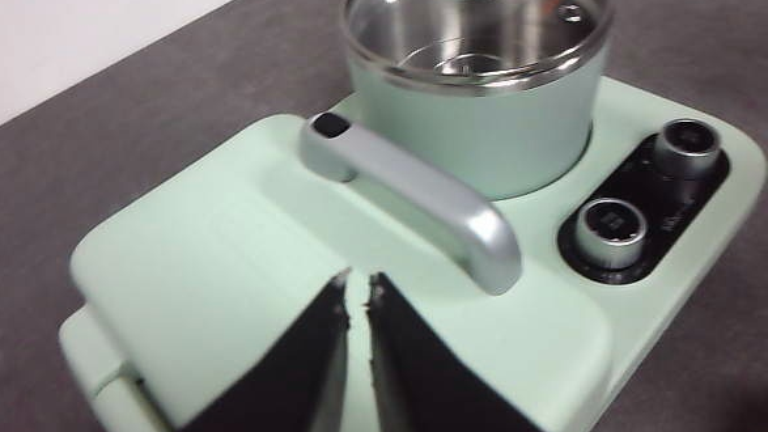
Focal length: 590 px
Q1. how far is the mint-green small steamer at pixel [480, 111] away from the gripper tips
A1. 20.7 cm

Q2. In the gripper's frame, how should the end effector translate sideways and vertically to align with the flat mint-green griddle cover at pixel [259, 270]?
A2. 5.3 cm left, 9.5 cm down

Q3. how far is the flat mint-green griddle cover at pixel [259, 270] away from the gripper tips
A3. 19.6 cm

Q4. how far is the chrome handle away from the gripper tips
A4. 15.7 cm

